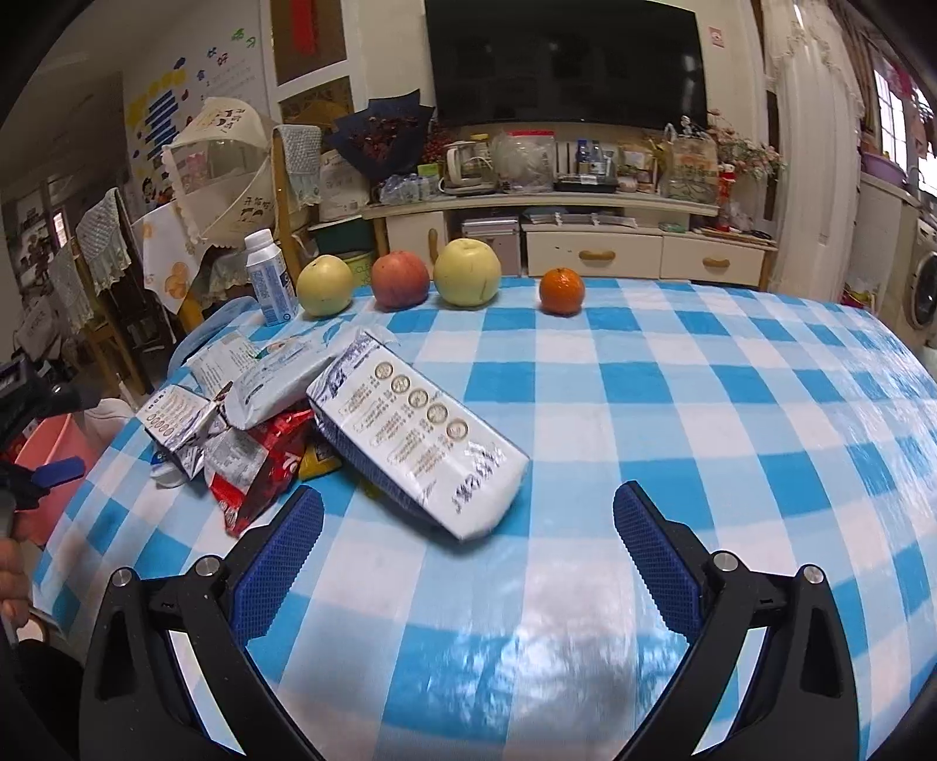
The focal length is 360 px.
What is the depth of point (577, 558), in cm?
16.9
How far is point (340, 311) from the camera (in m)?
0.460
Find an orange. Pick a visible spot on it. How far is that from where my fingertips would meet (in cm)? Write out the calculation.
Where the fingertips would meet: pixel (474, 486), depth ≈ 12.9 cm
Orange: pixel (561, 286), depth ≈ 36.5 cm
Ahead = object depth - fingertip depth = 36.5 - 12.9 = 23.6 cm
Right of the fingertips ≈ 9.4 cm
Down from the fingertips ≈ -14.4 cm
Straight-line distance = sqrt(ahead^2 + right^2 + down^2) = sqrt(23.6^2 + 9.4^2 + (-14.4)^2) = 29.2 cm
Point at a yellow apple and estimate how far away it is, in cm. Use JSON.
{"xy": [327, 281], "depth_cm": 42.1}
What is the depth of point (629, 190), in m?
1.219
